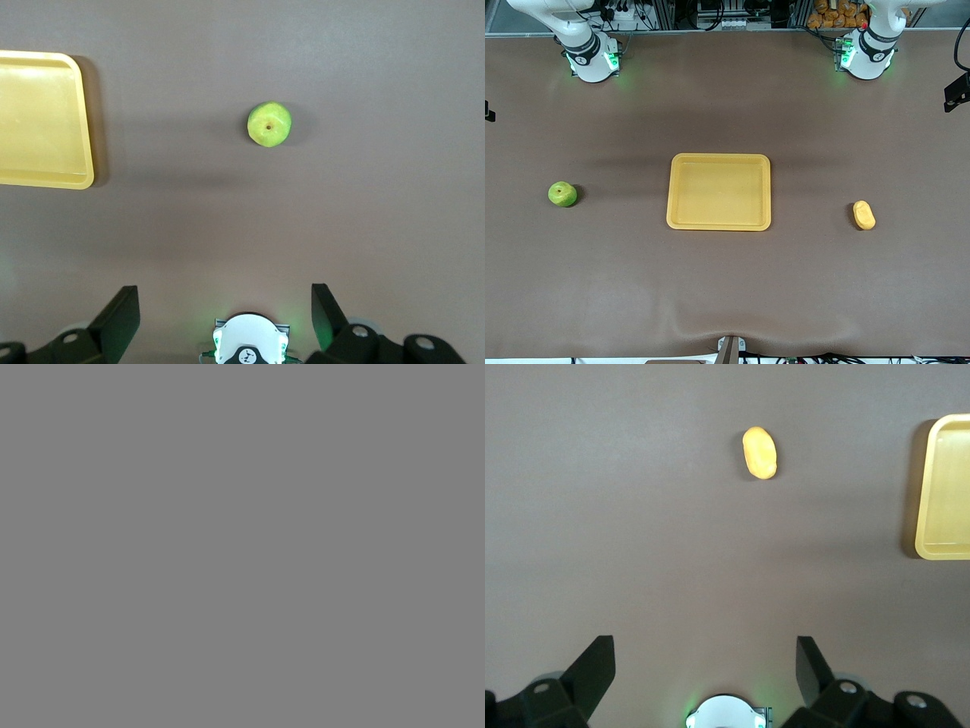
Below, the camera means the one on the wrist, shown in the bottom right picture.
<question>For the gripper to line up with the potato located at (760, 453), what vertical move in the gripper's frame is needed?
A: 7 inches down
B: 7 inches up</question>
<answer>B</answer>
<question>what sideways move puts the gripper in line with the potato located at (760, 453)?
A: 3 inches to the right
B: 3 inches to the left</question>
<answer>A</answer>
